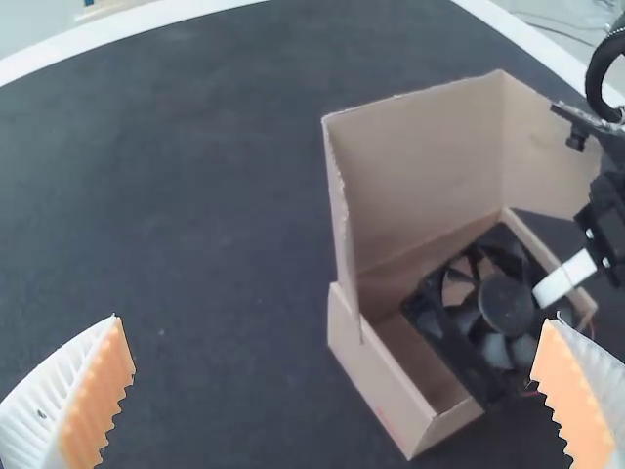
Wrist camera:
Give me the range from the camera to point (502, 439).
I'd estimate 40.2 cm.
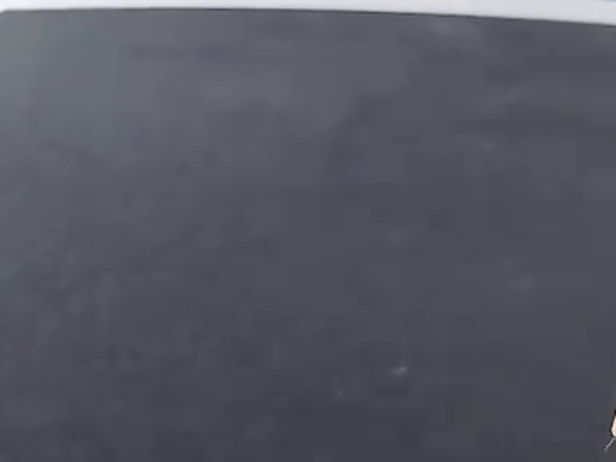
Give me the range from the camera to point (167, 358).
I'd estimate 44.3 cm.
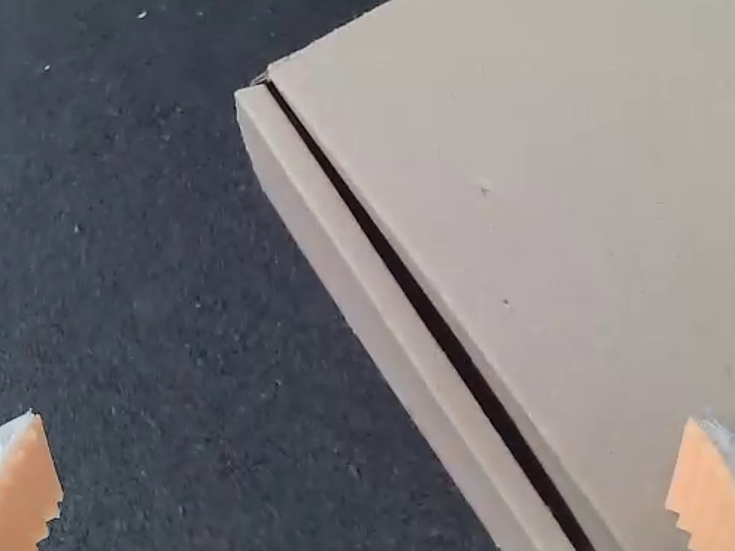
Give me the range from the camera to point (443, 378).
I'd estimate 14.7 cm.
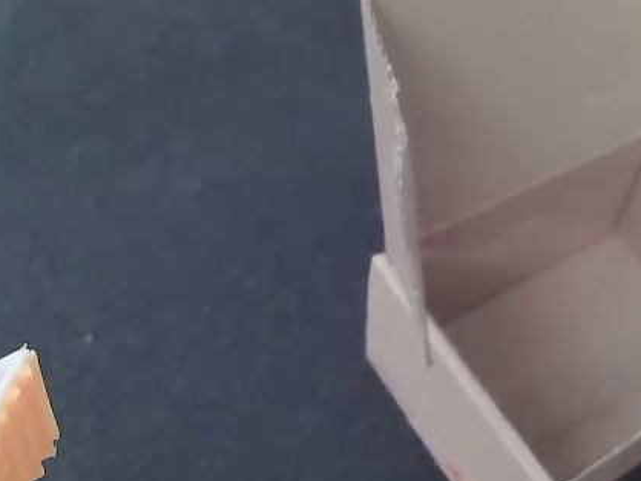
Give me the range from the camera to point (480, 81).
I'd estimate 33.2 cm.
